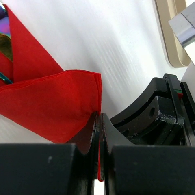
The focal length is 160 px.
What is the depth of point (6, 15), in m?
0.146
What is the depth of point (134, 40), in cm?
23.1
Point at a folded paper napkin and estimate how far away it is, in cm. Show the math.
Pixel: (41, 97)
Edge pixels: (3, 115), (48, 53)
Size in pixels = sqrt((48 - 3)^2 + (115 - 53)^2) = 77 px
Physical size: about 7.3 cm
Depth = focal length * physical size / size in pixels = 160 * 7.3 / 77 = 15.2 cm
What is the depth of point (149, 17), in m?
0.244
